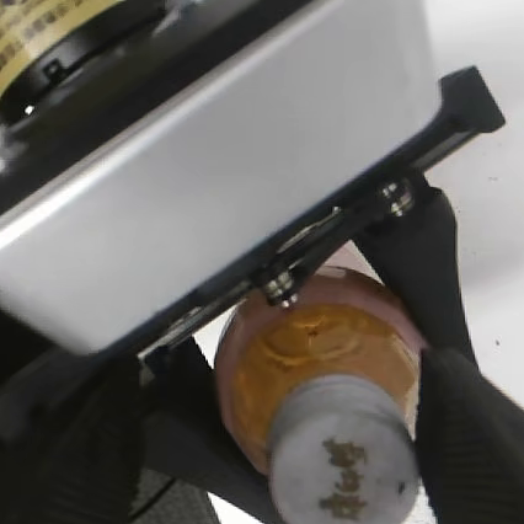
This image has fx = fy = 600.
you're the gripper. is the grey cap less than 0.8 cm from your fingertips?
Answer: no
